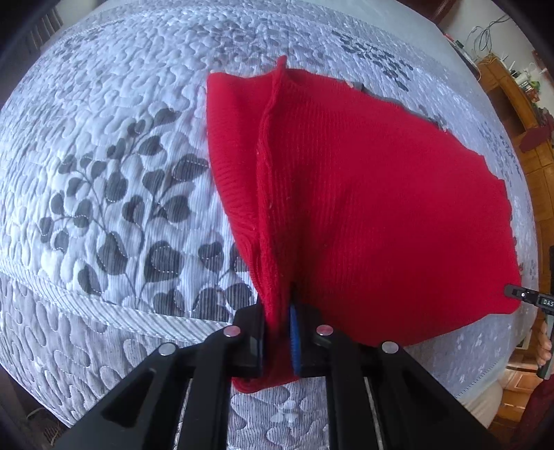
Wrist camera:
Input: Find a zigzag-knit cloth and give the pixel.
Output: no zigzag-knit cloth in view
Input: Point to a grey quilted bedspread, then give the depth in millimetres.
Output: column 121, row 156, 127 mm
